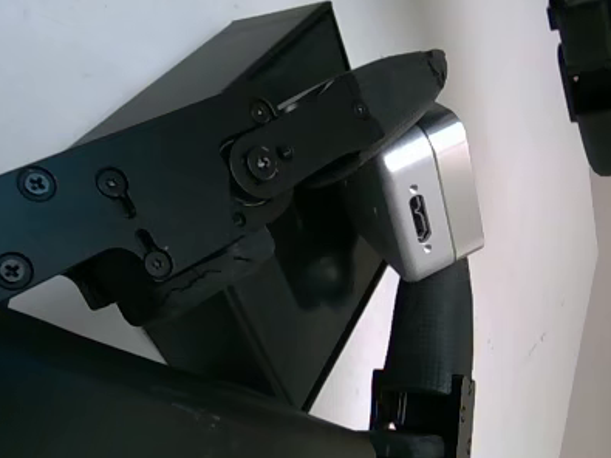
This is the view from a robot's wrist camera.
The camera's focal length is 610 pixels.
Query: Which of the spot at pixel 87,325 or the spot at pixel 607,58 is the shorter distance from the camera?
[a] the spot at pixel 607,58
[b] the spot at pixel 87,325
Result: b
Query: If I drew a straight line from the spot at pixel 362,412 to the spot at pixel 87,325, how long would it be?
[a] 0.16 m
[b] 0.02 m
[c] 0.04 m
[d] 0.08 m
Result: a
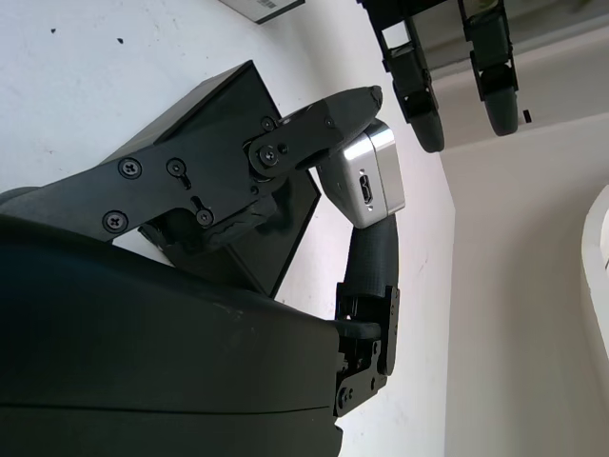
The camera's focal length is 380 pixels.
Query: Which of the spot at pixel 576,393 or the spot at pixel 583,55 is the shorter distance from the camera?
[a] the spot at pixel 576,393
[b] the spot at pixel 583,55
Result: a
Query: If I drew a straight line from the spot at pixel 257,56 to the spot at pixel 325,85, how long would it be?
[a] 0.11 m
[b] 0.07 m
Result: a
